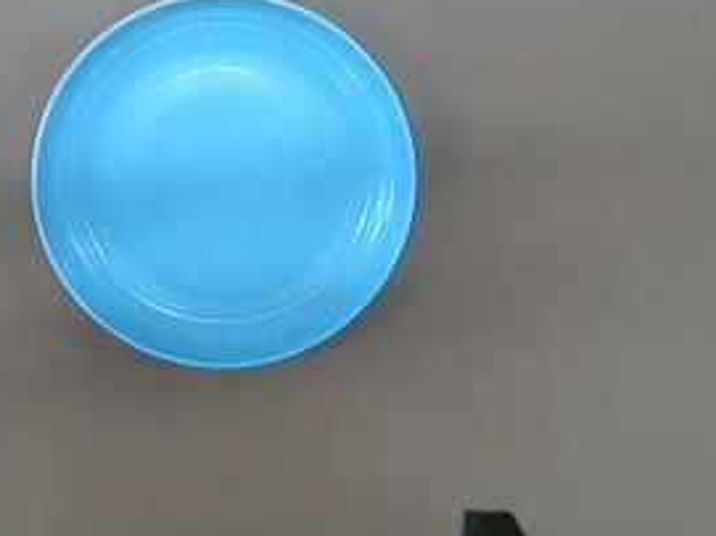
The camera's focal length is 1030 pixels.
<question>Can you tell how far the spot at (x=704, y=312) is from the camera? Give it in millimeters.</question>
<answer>604</answer>
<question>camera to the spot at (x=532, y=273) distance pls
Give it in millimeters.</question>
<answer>583</answer>
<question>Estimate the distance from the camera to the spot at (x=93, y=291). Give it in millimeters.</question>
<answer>529</answer>
